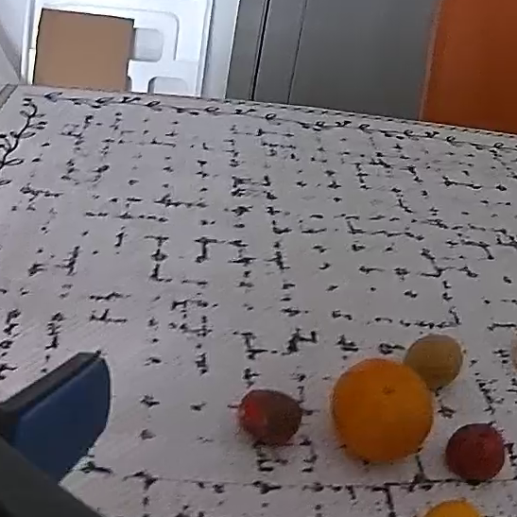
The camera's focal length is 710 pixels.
(1) Could you say which is larger in real life, the orange at <380, 400> or the dark red fruit at <474, 452>?
A: the dark red fruit
B: the orange
Solution: B: the orange
(2) State which way the orange at <380, 400> must move sideways for it to be horizontally centred in the photo.
A: left
B: right
Solution: A: left
(3) To reach the orange at <380, 400>, does the dark red fruit at <474, 452> need to go left or right, judging by the image?
A: right
B: left
Solution: B: left
